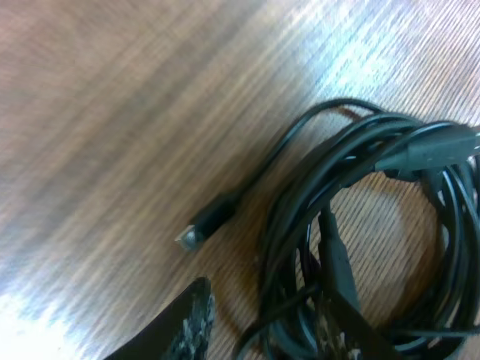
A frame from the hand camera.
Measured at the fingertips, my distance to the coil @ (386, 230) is 7.5cm.
